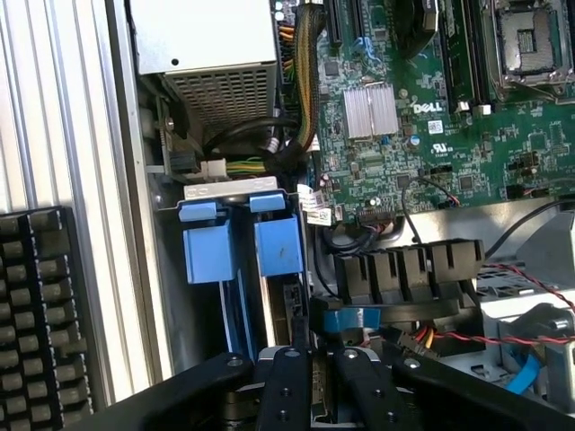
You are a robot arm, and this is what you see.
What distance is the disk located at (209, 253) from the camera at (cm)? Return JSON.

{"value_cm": 17.0}

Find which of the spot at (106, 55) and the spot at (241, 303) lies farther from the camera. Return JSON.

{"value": "spot at (106, 55)"}

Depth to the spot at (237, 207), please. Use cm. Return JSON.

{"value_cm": 18.3}

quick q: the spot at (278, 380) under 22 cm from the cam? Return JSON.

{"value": true}

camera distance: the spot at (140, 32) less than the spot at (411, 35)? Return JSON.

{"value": true}

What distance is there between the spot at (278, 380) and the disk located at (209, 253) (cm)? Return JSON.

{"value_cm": 9.1}

